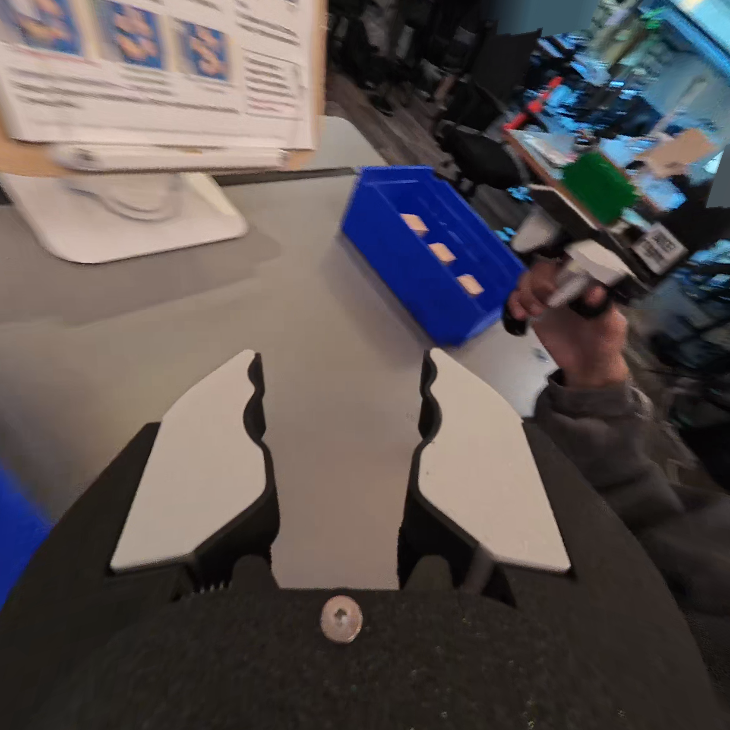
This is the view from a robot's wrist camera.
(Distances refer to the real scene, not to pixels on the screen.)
Between the spot at [656, 364] and the spot at [269, 109], how far is it?
378.8 cm
Between the spot at [210, 46] and the spot at [405, 551], how far is it?
49.9 cm
Between the spot at [696, 290] and the spot at [421, 485], how far is it?
666.8 cm
In this image, which is closer: the spot at [421, 485] or the spot at [656, 364]?
The spot at [421, 485]
What's the z-distance of the spot at [269, 109] from the camera?
35.9 cm
Determine whether the spot at [210, 46] is positioned at a distance of less than 20 cm from the camera. Write 1 for yes and 0 for no.
0
